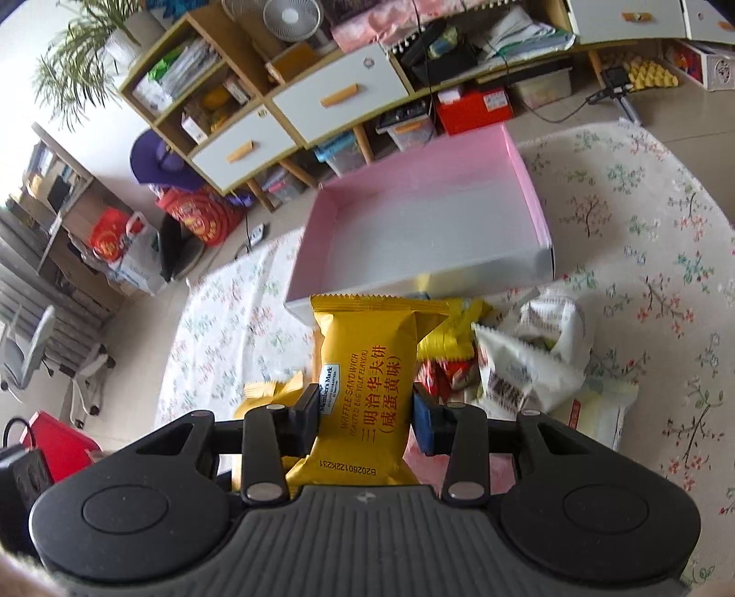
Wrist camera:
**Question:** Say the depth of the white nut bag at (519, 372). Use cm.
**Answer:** Along the camera's viewing axis, the white nut bag at (519, 372) is 19.0 centimeters out.

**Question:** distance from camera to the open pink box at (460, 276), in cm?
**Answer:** From the viewpoint of this photo, the open pink box at (460, 276) is 26.2 centimeters away.

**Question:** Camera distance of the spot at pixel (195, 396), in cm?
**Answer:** The depth of the spot at pixel (195, 396) is 42.7 centimeters.

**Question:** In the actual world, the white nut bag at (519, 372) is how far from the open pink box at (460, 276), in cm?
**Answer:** distance from the white nut bag at (519, 372) to the open pink box at (460, 276) is roughly 9.9 centimeters

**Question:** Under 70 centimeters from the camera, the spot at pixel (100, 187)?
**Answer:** No.

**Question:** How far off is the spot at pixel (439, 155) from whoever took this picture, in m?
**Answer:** The spot at pixel (439, 155) has a depth from the camera of 0.369 meters.

